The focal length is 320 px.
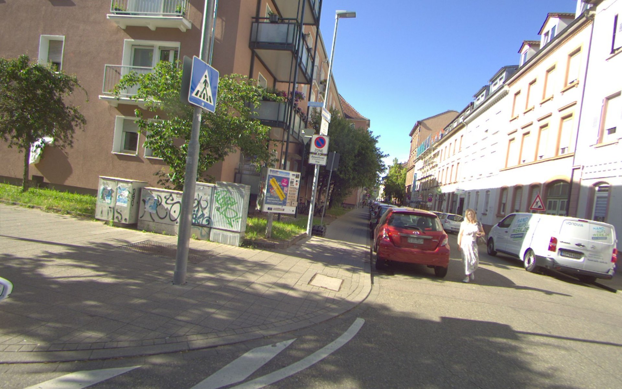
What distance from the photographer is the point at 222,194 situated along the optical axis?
7.48 meters

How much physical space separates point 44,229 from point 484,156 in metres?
30.7

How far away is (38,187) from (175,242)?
10263mm

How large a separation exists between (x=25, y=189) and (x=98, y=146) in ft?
10.2

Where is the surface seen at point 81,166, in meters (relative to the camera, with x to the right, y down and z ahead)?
(-8.94, -1.38, 12.39)

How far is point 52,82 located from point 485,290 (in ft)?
41.7

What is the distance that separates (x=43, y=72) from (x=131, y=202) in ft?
16.4

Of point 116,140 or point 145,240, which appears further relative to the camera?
point 116,140

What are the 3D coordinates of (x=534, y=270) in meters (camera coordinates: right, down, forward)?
(7.07, 2.08, 10.20)

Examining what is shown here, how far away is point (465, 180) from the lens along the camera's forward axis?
109ft

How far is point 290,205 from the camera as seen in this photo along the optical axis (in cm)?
794

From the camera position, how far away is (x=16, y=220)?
7071 mm

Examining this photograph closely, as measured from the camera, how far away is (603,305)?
22.8ft

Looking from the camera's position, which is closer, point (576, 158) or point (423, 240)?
point (423, 240)

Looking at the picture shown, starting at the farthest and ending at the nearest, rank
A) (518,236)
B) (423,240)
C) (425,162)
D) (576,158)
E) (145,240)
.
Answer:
(425,162) → (576,158) → (518,236) → (423,240) → (145,240)

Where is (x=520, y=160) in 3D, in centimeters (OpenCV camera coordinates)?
(1416, -280, 2181)

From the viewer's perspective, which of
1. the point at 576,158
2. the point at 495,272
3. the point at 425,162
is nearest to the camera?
the point at 495,272

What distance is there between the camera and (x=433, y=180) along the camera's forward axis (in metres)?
51.1

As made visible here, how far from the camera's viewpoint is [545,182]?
18203mm

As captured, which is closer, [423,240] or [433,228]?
[423,240]

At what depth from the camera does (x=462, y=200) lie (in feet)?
116

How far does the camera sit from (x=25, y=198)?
944 cm

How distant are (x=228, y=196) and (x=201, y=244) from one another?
1.19 metres
